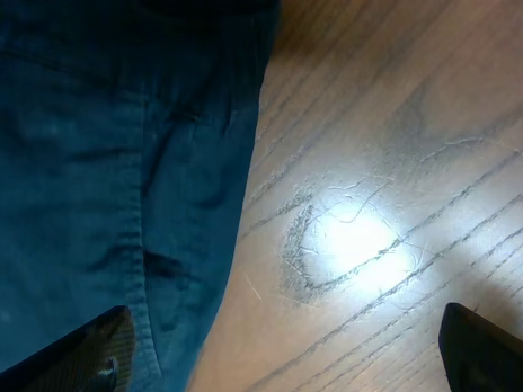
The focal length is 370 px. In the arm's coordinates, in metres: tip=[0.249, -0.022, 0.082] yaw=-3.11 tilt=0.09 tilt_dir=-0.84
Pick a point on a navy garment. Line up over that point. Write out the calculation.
Navy garment: at (92, 91)
Where the gripper would land: (296, 203)
Gap right in the image ≈ -0.094 m
Gap up in the image ≈ 0.054 m
Image right, in the arm's axes = (cos(yaw), sin(yaw)) = (cos(-3.11), sin(-3.11)) = (-1.000, -0.032)
Image up, in the arm's axes = (-sin(yaw), cos(yaw)) = (0.032, -1.000)
Move = gap right × image right + gap up × image up = -0.094 × (-1.000, -0.032) + 0.054 × (0.032, -1.000) = (0.096, -0.051) m
Goal = tip + move = (0.249, -0.022) + (0.096, -0.051) = (0.345, -0.073) m
Distance to move = √(0.096² + (-0.051)²) = 0.109 m
Already lined up (within 0.02 m)? 0.109 ≥ 0.02, so no
